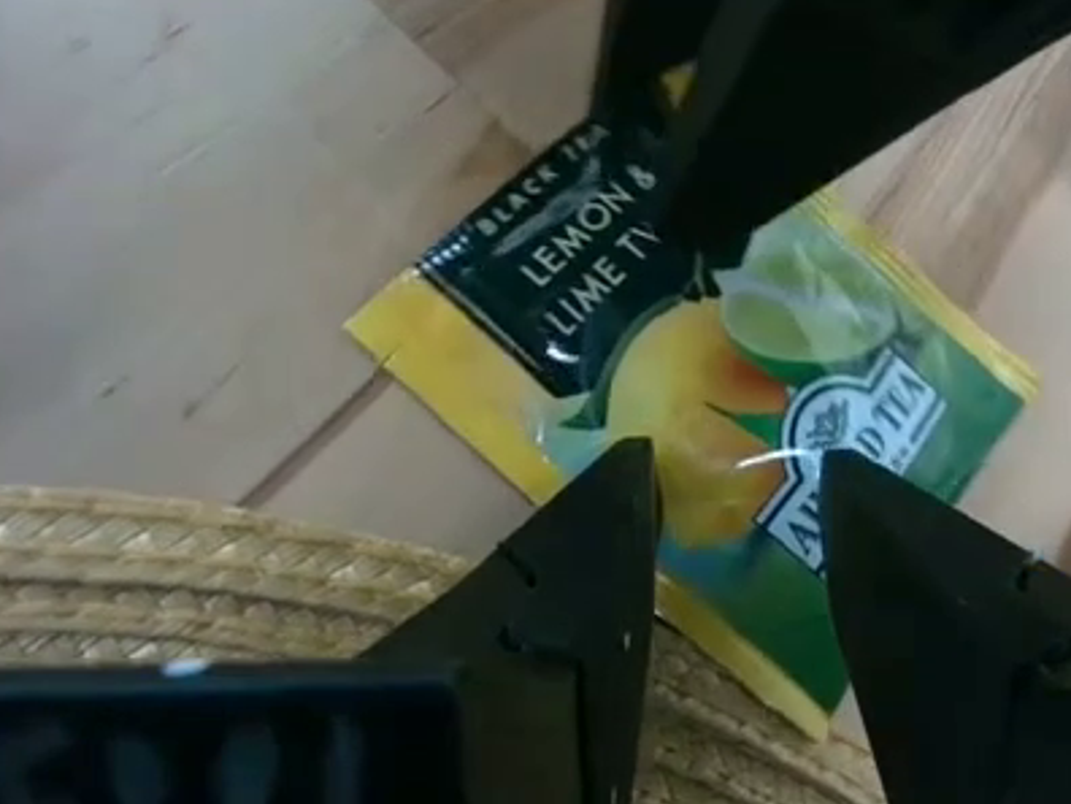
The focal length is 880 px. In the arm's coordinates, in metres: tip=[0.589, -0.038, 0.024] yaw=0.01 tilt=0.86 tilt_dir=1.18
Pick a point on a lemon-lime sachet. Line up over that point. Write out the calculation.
Lemon-lime sachet: at (709, 388)
Going straight down, the gripper lands at: (743, 483)
Offset right in the picture: about -0.009 m
Offset up in the picture: about 0.008 m
Picture right, in the arm's axes = (cos(yaw), sin(yaw)) = (cos(0.01), sin(0.01)) = (1.000, 0.010)
Picture up, in the arm's axes = (-sin(yaw), cos(yaw)) = (-0.010, 1.000)
Move = offset right * picture right + offset up * picture up = -0.009 * (1.000, 0.010) + 0.008 * (-0.010, 1.000) = (-0.009, 0.008) m
Goal = tip + move = (0.589, -0.038) + (-0.009, 0.008) = (0.580, -0.030) m
Length of the move = sqrt((-0.009)^2 + 0.008^2) = 0.012 m
Lined up to begin with (within 0.02 m)? 0.012 < 0.02, so yes
